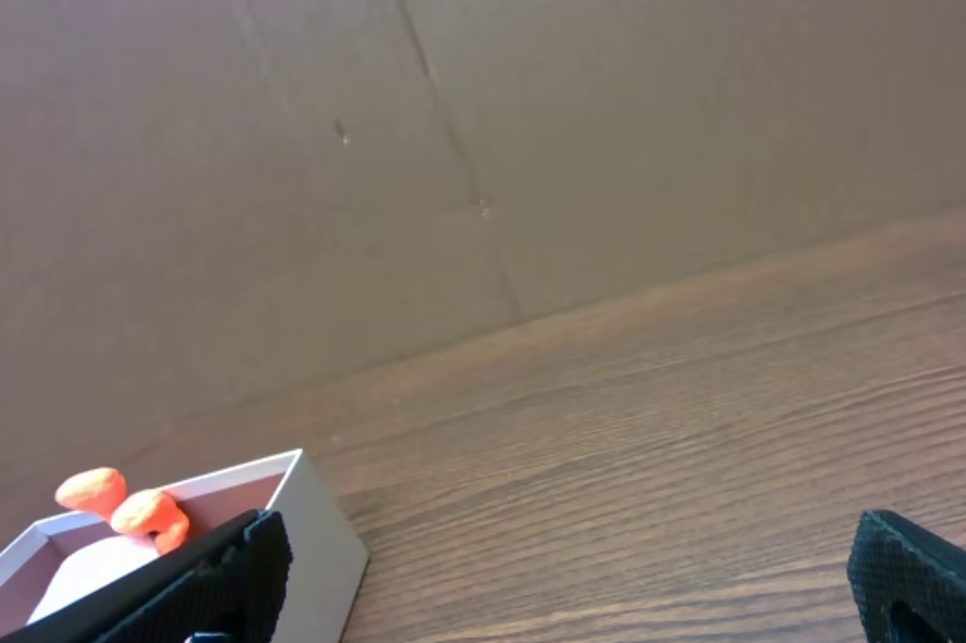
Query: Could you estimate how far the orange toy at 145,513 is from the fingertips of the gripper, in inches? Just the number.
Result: 13.7
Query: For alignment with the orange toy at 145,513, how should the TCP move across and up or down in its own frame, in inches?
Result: left 9.4, down 6.6
